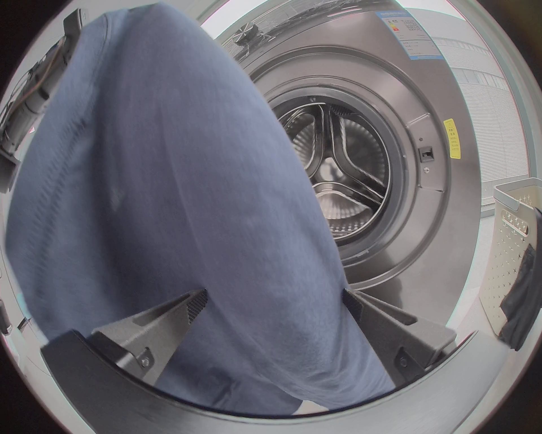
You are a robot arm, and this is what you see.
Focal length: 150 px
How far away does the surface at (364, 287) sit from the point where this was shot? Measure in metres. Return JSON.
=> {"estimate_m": 0.234}
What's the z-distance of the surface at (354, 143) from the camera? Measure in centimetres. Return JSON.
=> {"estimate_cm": 40.5}
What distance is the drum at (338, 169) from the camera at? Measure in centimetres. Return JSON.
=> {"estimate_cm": 44.9}
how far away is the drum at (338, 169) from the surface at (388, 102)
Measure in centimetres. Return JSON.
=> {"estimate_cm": 31.8}
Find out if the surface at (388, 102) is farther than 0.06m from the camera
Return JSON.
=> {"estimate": true}
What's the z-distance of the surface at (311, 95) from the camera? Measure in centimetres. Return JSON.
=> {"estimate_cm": 18.2}
